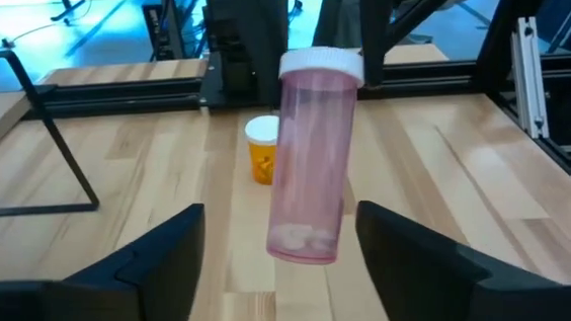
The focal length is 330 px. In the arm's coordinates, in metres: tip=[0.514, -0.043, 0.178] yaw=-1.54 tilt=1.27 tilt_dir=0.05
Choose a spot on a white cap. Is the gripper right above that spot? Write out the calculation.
White cap: pixel (322, 64)
Where the gripper would land: (280, 217)
Error right in the image ~ 0.014 m
Error up in the image ~ 0.017 m
Image right, in the arm's axes = (cos(yaw), sin(yaw)) = (cos(-1.54), sin(-1.54)) = (0.031, -1.000)
Image up, in the arm's axes = (-sin(yaw), cos(yaw)) = (1.000, 0.031)
Move = error right * image right + error up * image up = 0.014 * (0.031, -1.000) + 0.017 * (1.000, 0.031) = (0.017, -0.013) m
Target = tip + move = (0.514, -0.043) + (0.017, -0.013) = (0.531, -0.056) m
Distance to move = sqrt(0.017**2 + (-0.013)**2) = 0.021 m
Lined up (within 0.02 m)? 0.021 >= 0.02, so no
